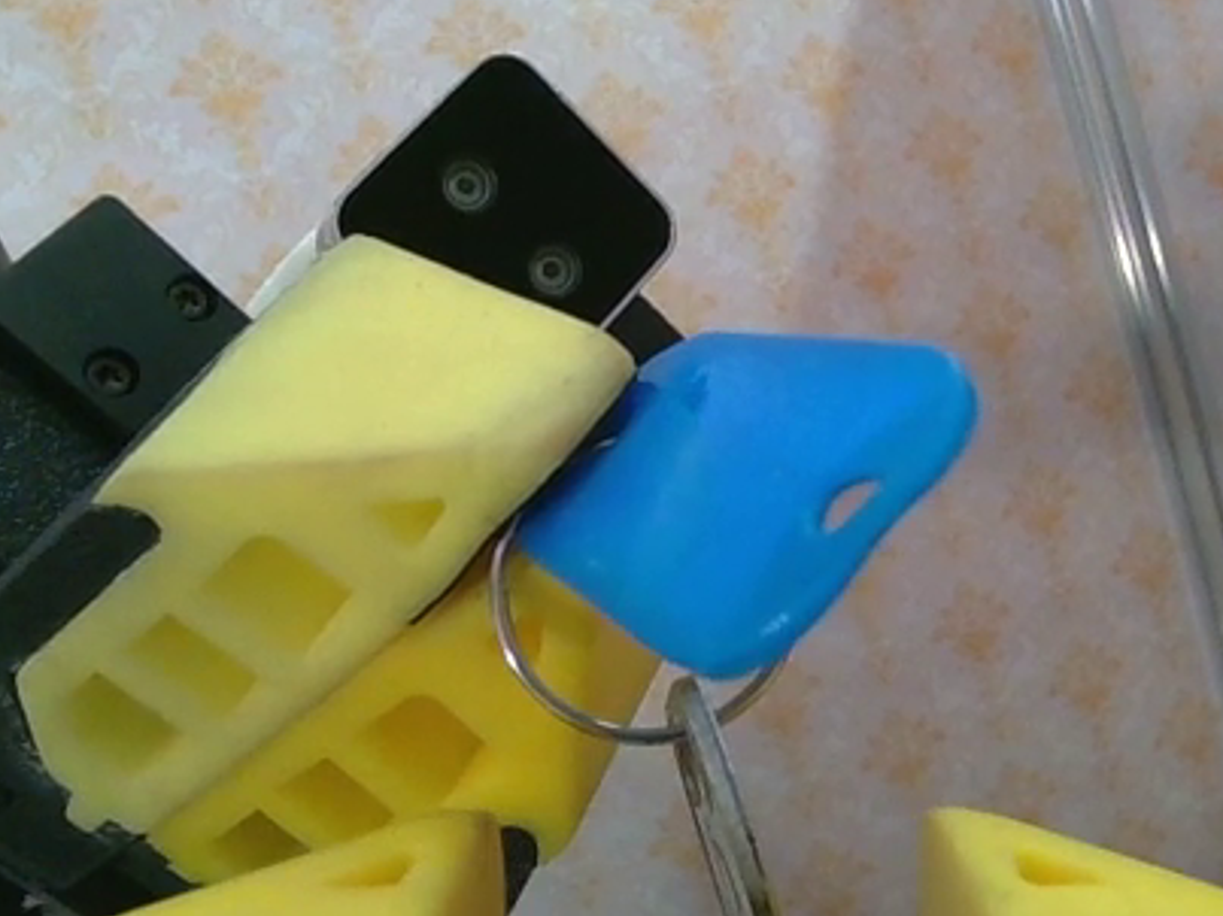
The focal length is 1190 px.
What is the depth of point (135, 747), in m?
0.108
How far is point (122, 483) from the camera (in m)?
0.093
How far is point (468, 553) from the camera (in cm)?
9.2
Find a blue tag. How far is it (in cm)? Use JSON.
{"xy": [760, 492], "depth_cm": 6.8}
